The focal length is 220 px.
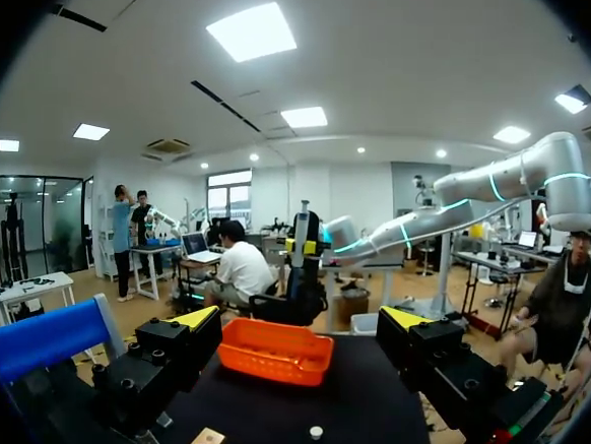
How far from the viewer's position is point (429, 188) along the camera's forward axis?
191.5 cm

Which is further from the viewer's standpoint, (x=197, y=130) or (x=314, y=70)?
(x=197, y=130)

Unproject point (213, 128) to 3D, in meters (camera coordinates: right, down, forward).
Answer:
(-1.343, -1.549, 3.142)

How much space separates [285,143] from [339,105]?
60.48 inches

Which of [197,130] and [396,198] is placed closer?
[197,130]

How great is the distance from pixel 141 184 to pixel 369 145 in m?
5.06

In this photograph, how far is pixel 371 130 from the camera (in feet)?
11.18

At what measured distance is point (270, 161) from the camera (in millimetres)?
5052

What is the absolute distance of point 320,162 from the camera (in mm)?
5221

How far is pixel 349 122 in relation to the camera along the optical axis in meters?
3.15

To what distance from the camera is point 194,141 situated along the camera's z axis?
11.743 feet

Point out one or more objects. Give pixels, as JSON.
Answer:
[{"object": "stopper", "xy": [314, 434]}]

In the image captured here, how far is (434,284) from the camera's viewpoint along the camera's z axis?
120.82 inches

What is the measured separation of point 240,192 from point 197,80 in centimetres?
401.8

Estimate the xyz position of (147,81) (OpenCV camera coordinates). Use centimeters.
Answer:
(-156.4, -150.9, 151.5)

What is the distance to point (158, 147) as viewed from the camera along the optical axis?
3.50 metres

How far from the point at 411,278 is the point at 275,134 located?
144.27 inches
